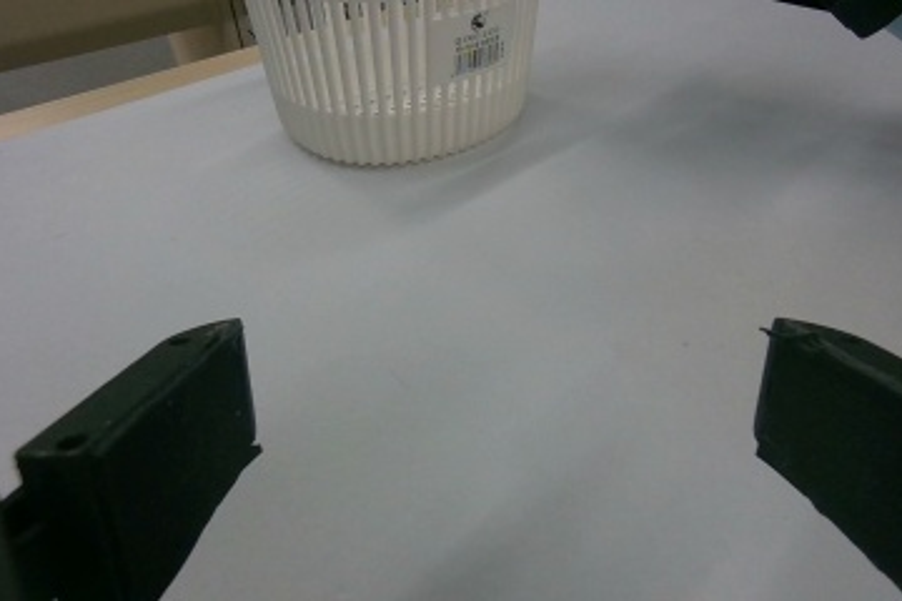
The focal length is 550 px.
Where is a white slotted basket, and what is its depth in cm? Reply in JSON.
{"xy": [397, 73], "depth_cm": 25.7}
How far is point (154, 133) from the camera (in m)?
0.324
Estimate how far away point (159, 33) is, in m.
1.391
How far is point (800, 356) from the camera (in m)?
0.084
